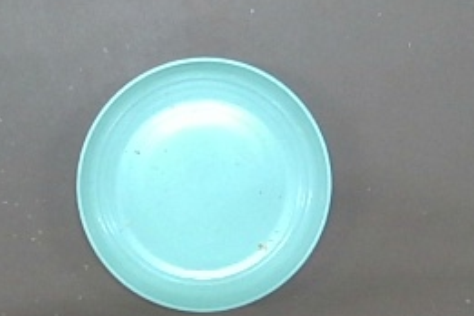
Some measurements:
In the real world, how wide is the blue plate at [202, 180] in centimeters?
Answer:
19.8
